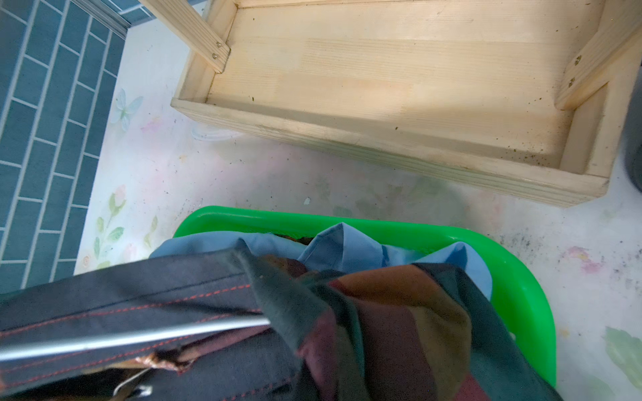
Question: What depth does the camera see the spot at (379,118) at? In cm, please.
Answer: That's 30.8 centimetres.

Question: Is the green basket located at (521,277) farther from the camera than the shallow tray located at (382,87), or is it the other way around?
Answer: It's the shallow tray.

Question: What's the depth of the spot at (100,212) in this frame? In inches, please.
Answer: 19.9 inches from the camera.

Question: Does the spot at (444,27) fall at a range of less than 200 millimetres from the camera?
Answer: no

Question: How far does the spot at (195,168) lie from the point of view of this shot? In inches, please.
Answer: The spot at (195,168) sits about 16.6 inches away.

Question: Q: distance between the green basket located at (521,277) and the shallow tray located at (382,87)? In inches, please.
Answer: I'd say 10.3 inches.

